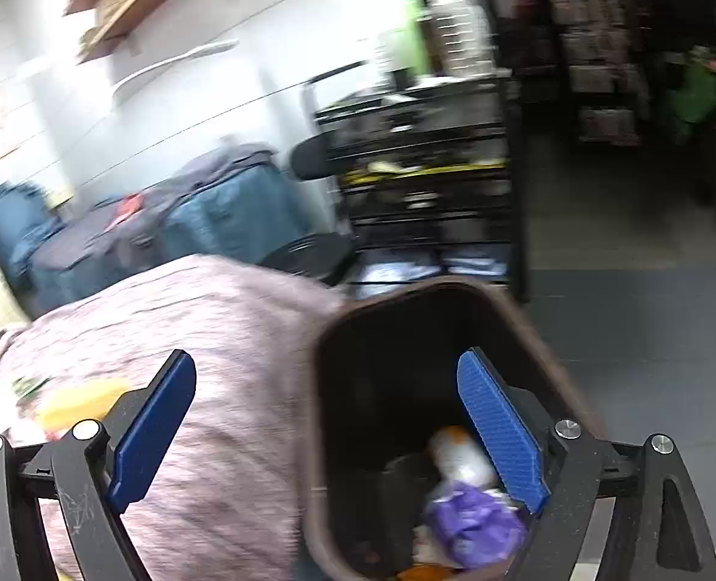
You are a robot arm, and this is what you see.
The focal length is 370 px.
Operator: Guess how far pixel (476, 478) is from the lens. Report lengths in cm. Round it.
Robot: 44 cm
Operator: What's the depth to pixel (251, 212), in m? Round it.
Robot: 1.09 m
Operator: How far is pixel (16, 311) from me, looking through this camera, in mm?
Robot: 1149 mm
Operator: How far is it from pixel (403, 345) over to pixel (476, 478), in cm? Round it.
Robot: 22 cm
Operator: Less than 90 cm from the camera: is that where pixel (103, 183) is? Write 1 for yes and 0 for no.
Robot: 0
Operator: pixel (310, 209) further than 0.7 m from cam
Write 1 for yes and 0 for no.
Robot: 1
